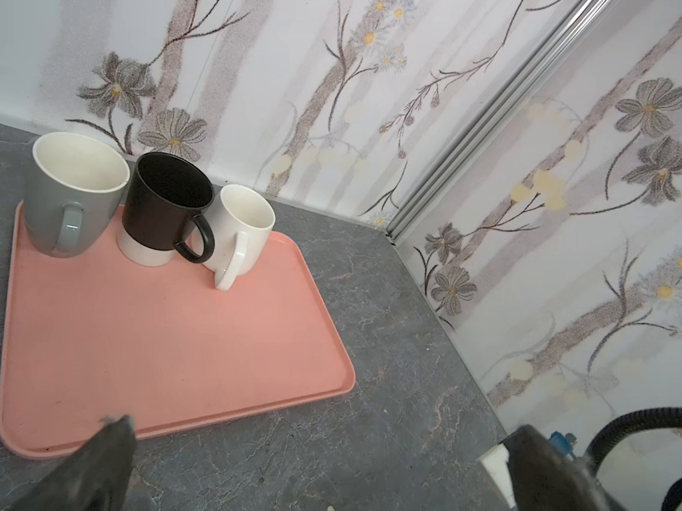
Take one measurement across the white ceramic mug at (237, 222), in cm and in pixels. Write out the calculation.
Physical span ≈ 11.8 cm
Edges: (212, 270), (255, 191)
Apparent span = sqrt((255 - 212)^2 + (270 - 191)^2) = 90 px
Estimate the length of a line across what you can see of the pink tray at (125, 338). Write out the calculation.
Physical span ≈ 38.3 cm
Edges: (4, 330), (342, 343)
Apparent span = sqrt((342 - 4)^2 + (343 - 330)^2) = 338 px
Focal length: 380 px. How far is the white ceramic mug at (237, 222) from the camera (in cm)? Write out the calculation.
Distance = focal length * physical span / apparent span = 380 * 11.8 / 90 = 49.8 cm
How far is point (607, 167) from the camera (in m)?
0.688
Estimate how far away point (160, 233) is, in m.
0.414
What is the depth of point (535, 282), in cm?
74.7
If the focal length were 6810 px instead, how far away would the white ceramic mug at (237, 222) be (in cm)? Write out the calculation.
Distance = focal length * physical span / apparent span = 6810 * 11.8 / 90 = 892.9 cm
